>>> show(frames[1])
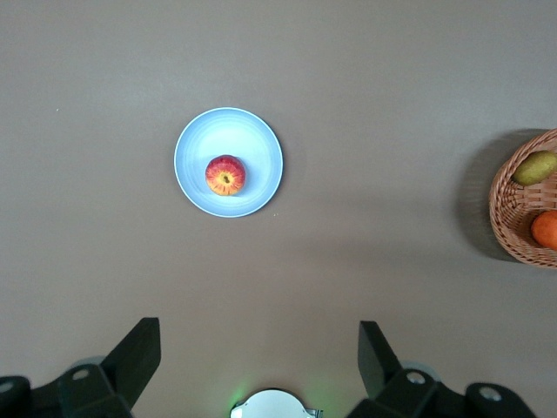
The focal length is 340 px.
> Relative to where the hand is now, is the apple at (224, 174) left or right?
Confirmed: left.
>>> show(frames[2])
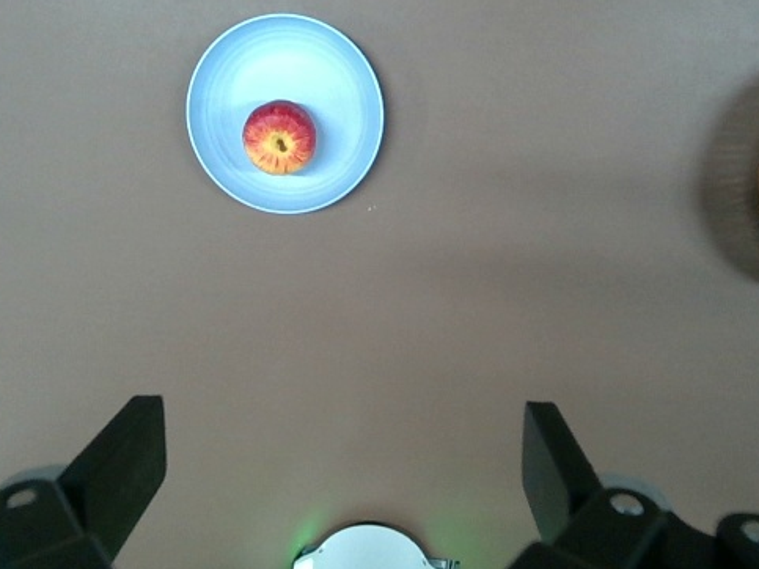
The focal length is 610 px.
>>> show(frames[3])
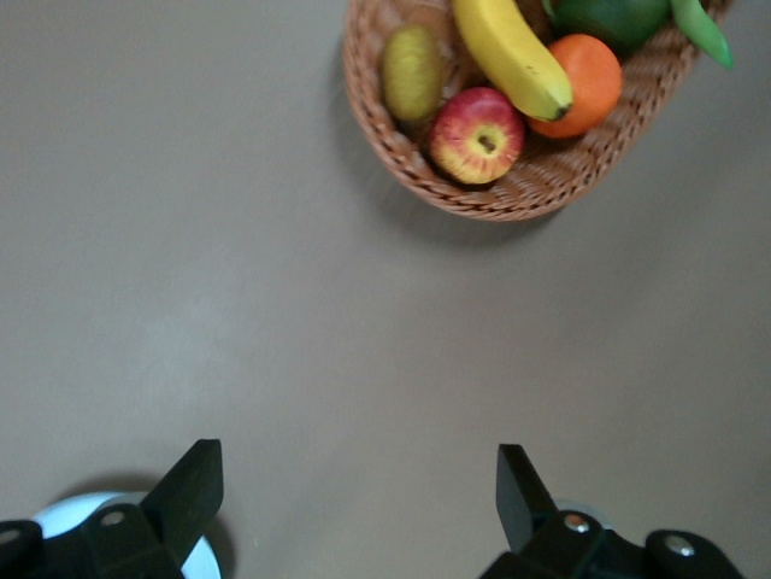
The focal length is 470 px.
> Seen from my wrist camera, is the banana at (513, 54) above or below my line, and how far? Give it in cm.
Target offset 21.5 centimeters up.
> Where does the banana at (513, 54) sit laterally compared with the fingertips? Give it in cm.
My estimate is 9.7 centimeters right.
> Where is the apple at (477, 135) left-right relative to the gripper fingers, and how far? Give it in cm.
7.6 centimeters right, approximately.
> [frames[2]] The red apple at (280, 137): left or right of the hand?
Pretty sure it's left.
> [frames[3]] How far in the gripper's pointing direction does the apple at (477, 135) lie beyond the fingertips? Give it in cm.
19.9 centimeters more.
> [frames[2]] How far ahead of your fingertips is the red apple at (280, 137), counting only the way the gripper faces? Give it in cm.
Looks like 42.2 centimeters.
